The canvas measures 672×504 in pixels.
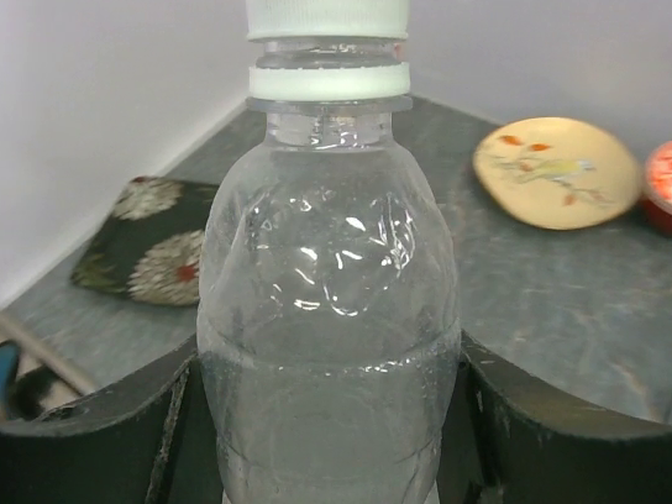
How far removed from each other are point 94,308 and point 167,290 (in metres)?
0.101

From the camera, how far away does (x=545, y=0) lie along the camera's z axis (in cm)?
61.5

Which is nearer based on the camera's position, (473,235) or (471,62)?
(473,235)

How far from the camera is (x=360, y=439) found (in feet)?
0.285

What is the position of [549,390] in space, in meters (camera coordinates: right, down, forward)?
(0.039, 0.025, 0.086)

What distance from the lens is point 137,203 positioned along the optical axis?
0.686m

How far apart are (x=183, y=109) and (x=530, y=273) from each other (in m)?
0.560

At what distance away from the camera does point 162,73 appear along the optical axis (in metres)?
0.700

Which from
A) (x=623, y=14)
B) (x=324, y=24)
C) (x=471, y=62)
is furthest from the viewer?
(x=471, y=62)

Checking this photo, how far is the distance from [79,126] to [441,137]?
1.644ft

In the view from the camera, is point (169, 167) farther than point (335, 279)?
Yes

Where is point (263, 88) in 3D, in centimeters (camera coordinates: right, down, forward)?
(-1.3, -3.0, 8.8)

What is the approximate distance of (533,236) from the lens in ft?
1.960

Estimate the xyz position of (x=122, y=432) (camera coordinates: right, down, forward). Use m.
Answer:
(-0.029, 0.025, 0.066)

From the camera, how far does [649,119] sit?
2.085 ft

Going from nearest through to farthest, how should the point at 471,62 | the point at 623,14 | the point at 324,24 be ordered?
the point at 324,24 < the point at 623,14 < the point at 471,62

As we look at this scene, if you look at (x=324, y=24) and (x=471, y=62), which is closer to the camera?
(x=324, y=24)

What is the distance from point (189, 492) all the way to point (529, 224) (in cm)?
59.0

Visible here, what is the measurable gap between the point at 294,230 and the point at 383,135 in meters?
0.027

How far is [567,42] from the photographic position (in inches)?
24.91

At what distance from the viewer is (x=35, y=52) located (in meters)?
0.558

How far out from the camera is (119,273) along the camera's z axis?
2.031 feet

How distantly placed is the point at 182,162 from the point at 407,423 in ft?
2.395
